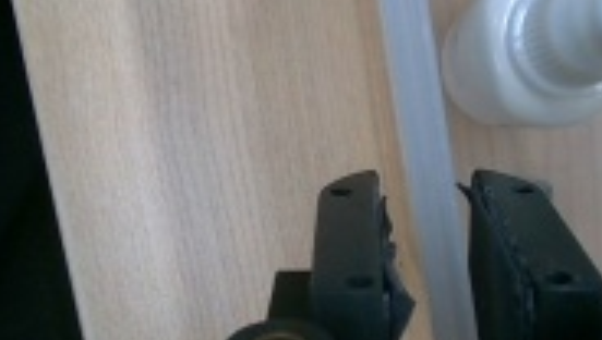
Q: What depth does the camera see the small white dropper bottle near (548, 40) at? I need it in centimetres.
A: 10.2 cm, roughly.
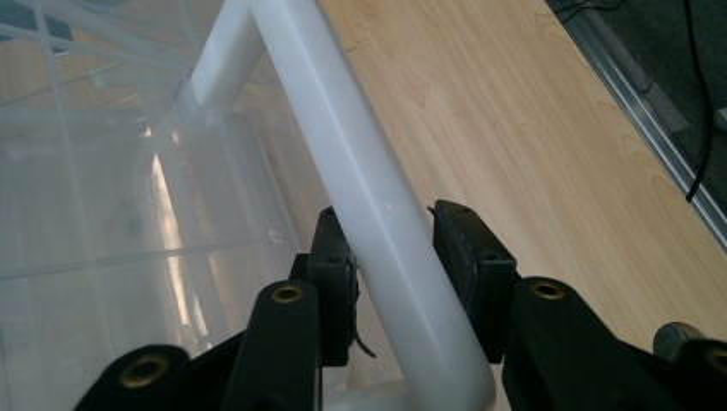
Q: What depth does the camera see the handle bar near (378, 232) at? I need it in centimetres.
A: 8.4 cm, roughly.
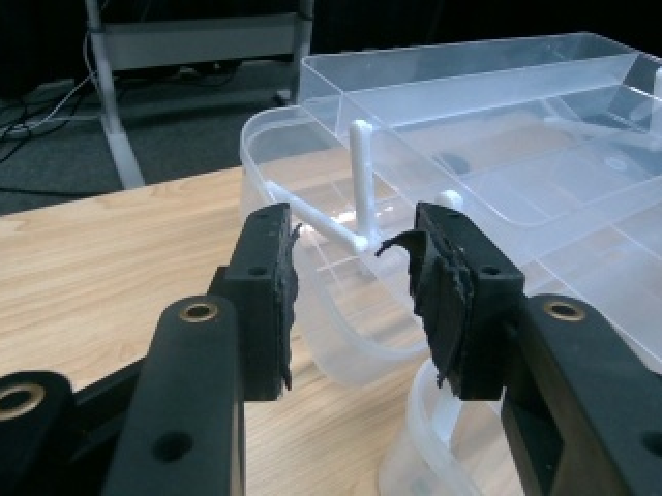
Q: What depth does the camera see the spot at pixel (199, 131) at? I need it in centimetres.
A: 175.1 cm, roughly.
